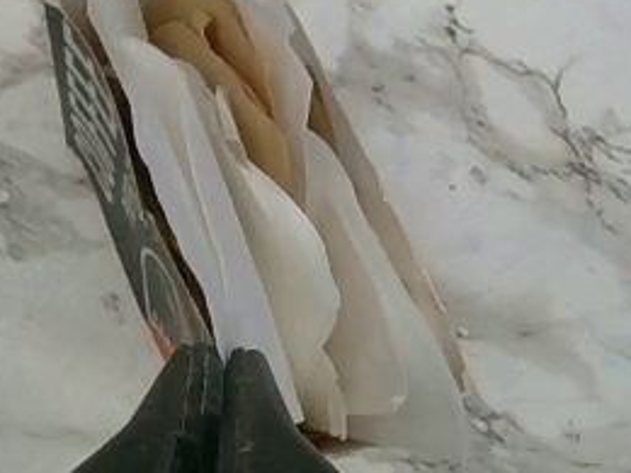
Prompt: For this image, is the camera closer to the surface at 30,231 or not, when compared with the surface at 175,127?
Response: no

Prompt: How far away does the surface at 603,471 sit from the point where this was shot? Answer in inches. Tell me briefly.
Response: It's 14.6 in away.

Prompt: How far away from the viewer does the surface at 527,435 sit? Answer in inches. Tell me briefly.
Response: Its depth is about 14.6 in.

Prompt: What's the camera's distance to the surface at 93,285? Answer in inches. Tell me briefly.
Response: Roughly 14.0 in.

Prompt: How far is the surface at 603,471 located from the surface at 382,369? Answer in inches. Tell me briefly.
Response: Around 8.2 in.

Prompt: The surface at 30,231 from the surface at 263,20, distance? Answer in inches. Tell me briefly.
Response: Around 6.8 in.

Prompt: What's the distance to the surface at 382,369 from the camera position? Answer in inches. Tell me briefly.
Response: The depth is 7.8 in.

